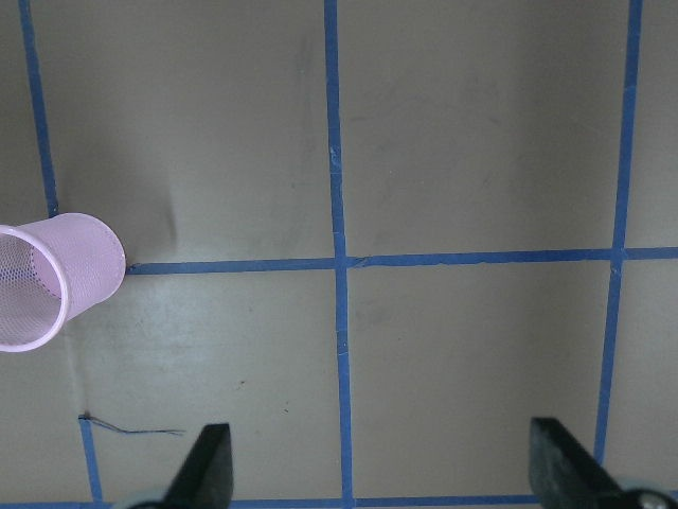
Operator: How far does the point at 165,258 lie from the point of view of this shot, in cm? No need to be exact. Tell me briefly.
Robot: Its depth is about 43 centimetres.
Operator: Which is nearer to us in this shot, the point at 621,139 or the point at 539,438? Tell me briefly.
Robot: I'd say the point at 539,438.
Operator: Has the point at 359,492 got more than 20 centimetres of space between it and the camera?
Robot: Yes.
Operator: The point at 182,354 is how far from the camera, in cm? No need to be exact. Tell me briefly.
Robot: I'd estimate 45 centimetres.
